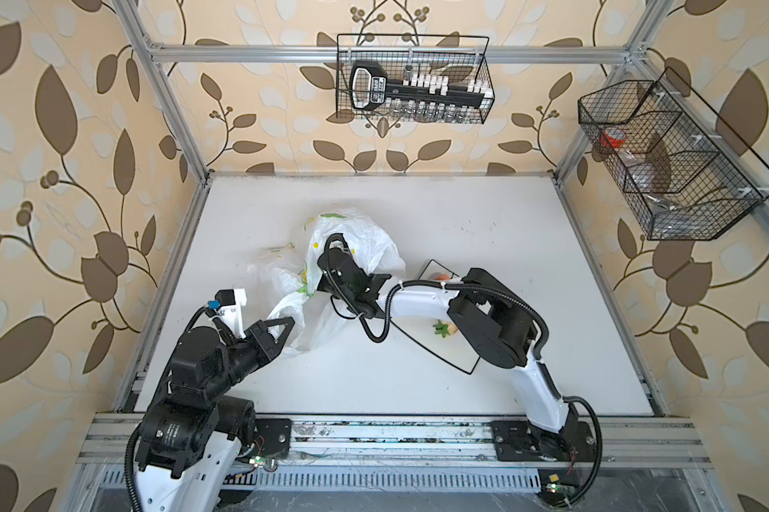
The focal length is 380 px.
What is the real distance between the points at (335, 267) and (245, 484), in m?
0.462
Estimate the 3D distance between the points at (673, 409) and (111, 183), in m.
1.348
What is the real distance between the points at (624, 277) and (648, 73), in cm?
50.2
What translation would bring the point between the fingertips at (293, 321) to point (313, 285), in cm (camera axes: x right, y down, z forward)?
3.2, -5.6, 5.9
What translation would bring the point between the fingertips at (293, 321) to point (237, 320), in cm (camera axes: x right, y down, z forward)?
-8.2, -2.2, -7.0
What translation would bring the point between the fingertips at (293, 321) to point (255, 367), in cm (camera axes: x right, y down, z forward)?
-4.5, 5.0, -9.0
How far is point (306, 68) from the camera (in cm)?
98.5
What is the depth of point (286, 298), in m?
0.691
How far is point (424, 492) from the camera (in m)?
0.699
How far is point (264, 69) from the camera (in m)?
0.988
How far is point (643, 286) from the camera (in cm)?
91.3
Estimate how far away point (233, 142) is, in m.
1.182
